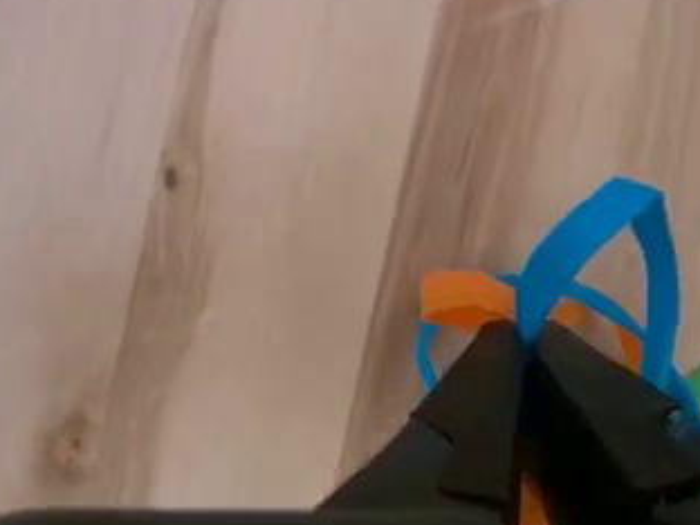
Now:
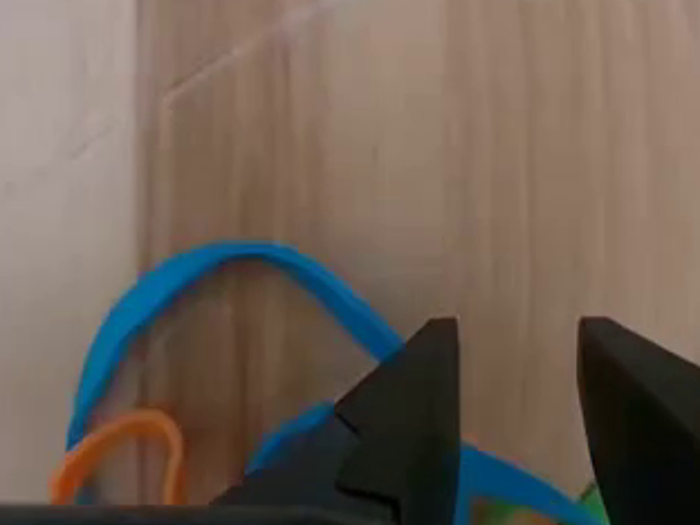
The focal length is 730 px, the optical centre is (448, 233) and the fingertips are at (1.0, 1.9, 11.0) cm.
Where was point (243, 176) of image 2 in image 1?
[492, 93]
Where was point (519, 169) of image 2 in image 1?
[676, 135]
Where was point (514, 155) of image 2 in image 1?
[674, 125]
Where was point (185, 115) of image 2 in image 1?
[464, 45]
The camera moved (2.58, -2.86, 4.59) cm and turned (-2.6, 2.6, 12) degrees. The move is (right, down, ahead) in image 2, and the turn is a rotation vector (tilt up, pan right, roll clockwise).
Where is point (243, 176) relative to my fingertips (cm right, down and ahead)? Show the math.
Same point in image 1: (492, 93)
Lens distortion: small
Corrected for the turn = (492, 93) rotated by (2.6, -2.6, -12) degrees = (426, 56)
Parallax in x = 426 - 243 = 183 px
Pixels from centre = 426 - 448 = -22 px
Depth = (focal length × move right - pixels from centre × move ahead) / parallax = (730 × 2.58 - (-22) × 4.59) / 183 = (1883.4 - (-100.98)) / 183 = 1984.38 / 183 = 10.8 cm
Right of the camera = (x - centre x) × depth / focal length = (243 - 448) × 10.8 / 730 = -3.0 cm
Down from the camera = (y - centre y) × depth / focal length = (176 - 233) × 10.8 / 730 = -0.8 cm
Offset = (right, down, depth) - fingertips = (-3.0, -0.8, 10.8) - (1.0, 1.9, 11.0) = (-4.0, -2.7, -0.2) cm
Between the fingers? no
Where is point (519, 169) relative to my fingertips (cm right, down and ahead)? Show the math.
Same point in image 1: (676, 135)
Lens distortion: small
Corrected for the turn = (676, 135) rotated by (2.6, -2.6, -12) degrees = (614, 61)
Parallax in y = 61 - 169 = -108 px
Pixels from centre = 61 - 233 = -172 px
Depth = (focal length × move down - pixels from centre × move ahead) / parallax = (730 × (-2.86) - (-172) × 4.59) / (-108) = (-2087.8 - (-789.48)) / (-108) = -1298.32 / (-108) = 12.0 cm
Right of the camera = (x - centre x) × depth / focal length = (519 - 448) × 12.0 / 730 = 1.2 cm
Down from the camera = (y - centre y) × depth / focal length = (169 - 233) × 12.0 / 730 = -1.1 cm
Offset = (right, down, depth) - fingertips = (1.2, -1.1, 12.0) - (1.0, 1.9, 11.0) = (0.2, -3.0, 1.0) cm
Between the fingers? no
